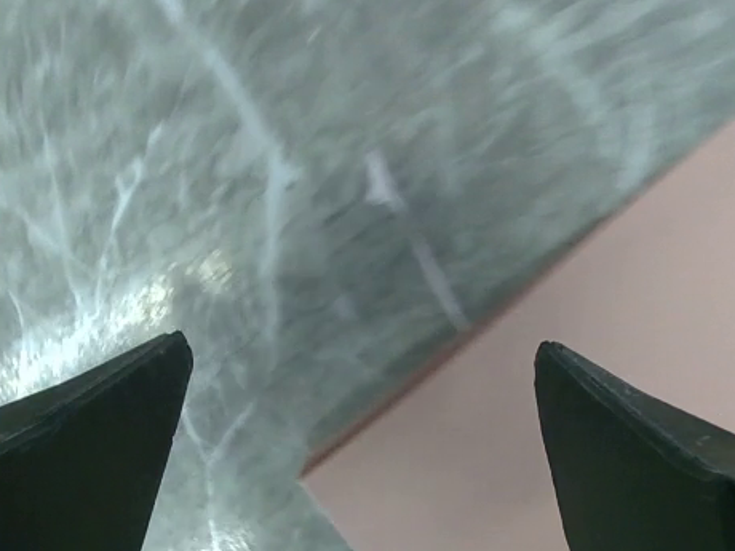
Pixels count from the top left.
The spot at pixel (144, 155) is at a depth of 230 millimetres.
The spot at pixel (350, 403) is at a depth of 243 millimetres.
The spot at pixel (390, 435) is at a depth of 245 millimetres.
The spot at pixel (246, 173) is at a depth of 235 millimetres.
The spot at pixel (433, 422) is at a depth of 247 millimetres.
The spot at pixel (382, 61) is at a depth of 242 millimetres.
